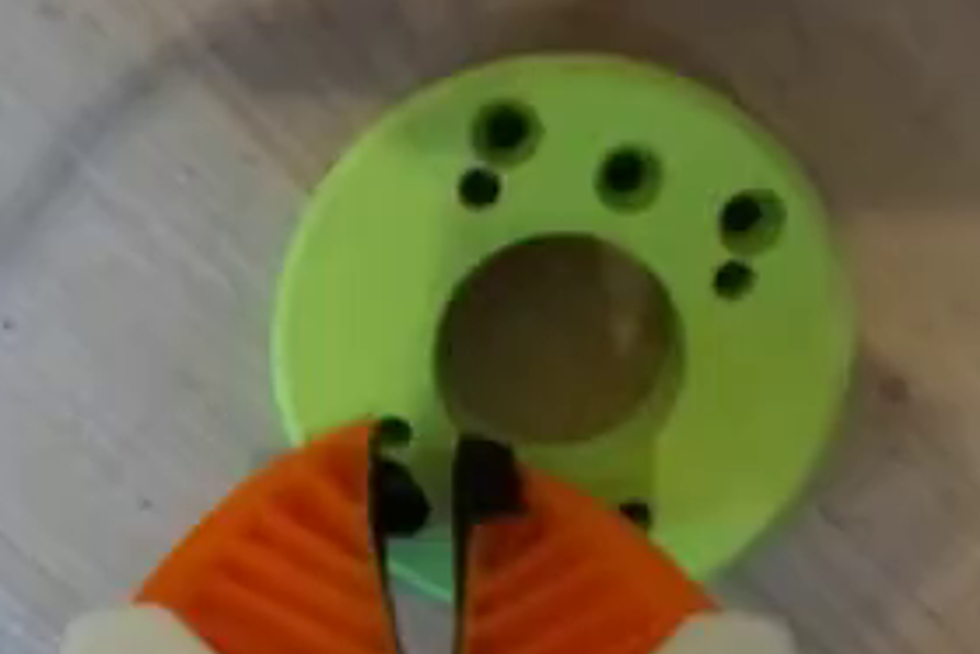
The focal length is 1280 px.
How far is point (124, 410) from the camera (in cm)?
22.7
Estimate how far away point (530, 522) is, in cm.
18.3
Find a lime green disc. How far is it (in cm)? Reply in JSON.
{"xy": [554, 145], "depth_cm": 19.9}
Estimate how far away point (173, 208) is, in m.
0.217
